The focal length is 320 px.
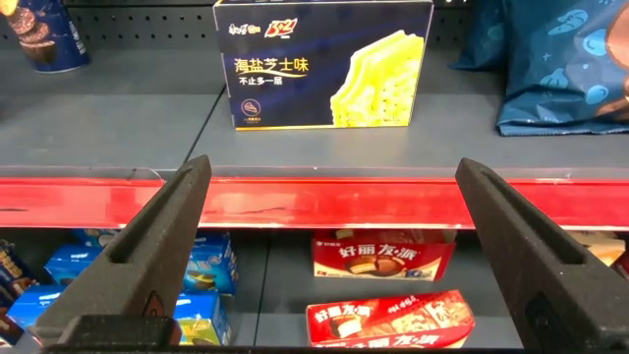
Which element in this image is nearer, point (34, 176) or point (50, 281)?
point (34, 176)

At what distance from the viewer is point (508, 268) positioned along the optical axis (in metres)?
0.09

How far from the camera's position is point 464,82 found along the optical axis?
0.44 meters

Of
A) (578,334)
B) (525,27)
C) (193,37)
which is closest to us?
(578,334)

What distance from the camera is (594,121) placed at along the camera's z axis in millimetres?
315

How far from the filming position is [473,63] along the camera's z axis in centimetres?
47.8

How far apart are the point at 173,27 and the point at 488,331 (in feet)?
2.45

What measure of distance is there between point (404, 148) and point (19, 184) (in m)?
0.33

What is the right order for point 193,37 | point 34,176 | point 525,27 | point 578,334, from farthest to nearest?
point 193,37 → point 525,27 → point 34,176 → point 578,334

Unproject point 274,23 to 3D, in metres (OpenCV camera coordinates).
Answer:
(-0.032, -0.128, 0.267)

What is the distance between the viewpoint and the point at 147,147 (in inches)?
11.32

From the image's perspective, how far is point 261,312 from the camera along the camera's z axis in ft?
1.97

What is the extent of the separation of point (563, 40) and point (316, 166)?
0.868ft

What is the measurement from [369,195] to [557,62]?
22.5 cm

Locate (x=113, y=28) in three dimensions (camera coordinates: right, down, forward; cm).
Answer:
(-30.1, -22.3, 48.1)

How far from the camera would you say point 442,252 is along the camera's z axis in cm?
61.6

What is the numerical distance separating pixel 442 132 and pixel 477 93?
122 mm

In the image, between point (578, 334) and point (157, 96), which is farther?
point (157, 96)

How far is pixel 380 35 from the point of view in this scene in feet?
0.94

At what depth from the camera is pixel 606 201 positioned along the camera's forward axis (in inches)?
10.99

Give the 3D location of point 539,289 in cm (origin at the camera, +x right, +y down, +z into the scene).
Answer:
(5.5, 2.8, 7.8)

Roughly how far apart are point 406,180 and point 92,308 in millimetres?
248

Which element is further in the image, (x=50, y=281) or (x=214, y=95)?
(x=50, y=281)
